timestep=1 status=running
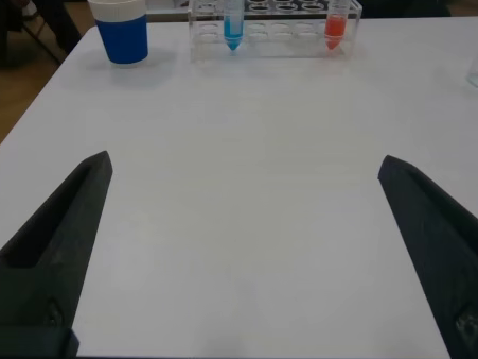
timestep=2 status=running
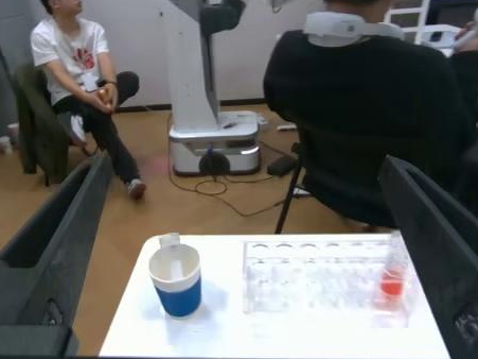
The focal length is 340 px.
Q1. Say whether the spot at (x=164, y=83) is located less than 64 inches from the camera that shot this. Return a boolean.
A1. False

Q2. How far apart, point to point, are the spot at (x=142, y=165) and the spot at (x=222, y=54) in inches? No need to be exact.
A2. 54 inches

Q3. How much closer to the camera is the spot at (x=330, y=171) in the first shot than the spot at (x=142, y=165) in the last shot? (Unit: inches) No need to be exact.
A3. 83 inches

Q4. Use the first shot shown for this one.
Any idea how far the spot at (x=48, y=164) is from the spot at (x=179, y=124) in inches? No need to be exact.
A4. 6 inches

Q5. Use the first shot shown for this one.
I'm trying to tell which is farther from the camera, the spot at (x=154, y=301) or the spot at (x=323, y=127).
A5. The spot at (x=323, y=127)

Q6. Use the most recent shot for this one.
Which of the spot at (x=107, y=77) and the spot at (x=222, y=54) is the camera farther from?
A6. The spot at (x=222, y=54)

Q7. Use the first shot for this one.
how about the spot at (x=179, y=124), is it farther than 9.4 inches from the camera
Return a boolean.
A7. True

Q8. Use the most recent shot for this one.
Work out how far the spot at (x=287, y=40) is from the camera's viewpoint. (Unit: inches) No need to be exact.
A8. 38 inches

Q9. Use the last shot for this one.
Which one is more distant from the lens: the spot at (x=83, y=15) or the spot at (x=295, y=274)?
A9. The spot at (x=83, y=15)

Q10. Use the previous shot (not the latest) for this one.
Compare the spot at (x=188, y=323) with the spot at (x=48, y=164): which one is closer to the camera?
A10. The spot at (x=188, y=323)

